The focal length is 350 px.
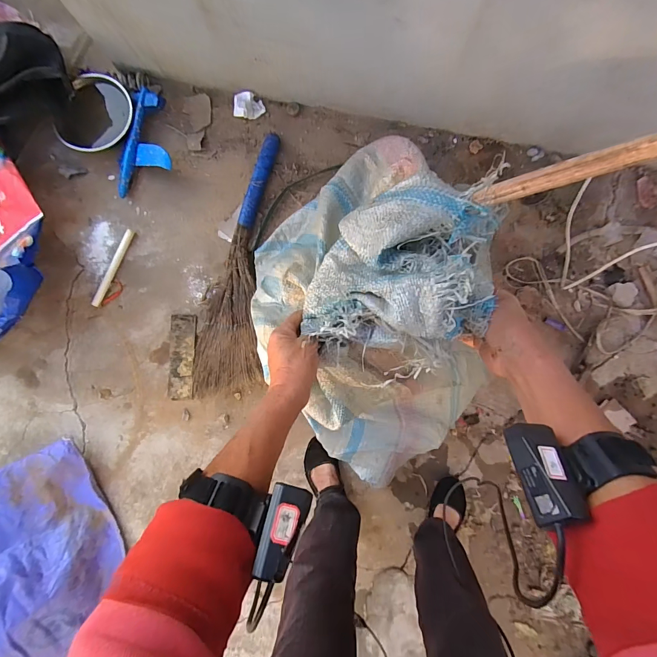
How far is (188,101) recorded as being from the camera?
1.034 meters

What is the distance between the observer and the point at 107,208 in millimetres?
1033

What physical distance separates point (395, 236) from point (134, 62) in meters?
1.113

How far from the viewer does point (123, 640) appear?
199mm

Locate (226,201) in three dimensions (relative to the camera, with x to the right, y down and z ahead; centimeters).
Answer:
(-29.9, -37.4, 102.2)

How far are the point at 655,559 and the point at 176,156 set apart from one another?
1.221 metres

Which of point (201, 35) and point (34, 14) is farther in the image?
point (34, 14)

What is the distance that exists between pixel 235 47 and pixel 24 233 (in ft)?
2.259

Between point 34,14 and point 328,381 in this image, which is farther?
point 34,14

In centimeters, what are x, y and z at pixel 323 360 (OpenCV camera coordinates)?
(-0.7, 4.1, 44.5)

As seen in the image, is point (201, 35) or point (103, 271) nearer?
point (201, 35)

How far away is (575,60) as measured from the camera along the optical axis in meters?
0.704

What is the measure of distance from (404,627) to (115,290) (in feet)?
4.073

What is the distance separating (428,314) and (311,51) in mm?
819

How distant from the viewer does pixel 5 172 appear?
909 mm

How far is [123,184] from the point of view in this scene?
101.5 centimetres

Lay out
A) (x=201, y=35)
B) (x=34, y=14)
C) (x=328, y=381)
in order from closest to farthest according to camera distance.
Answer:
(x=328, y=381) → (x=201, y=35) → (x=34, y=14)

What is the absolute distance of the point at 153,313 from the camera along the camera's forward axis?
100.9 cm

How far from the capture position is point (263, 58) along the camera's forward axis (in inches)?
34.32

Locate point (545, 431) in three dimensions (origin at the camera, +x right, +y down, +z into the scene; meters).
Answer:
(0.170, 0.080, 0.273)

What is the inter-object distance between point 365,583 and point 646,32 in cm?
134.3

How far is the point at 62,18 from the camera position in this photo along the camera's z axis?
106.7cm

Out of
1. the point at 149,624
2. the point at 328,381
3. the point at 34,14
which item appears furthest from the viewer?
the point at 34,14
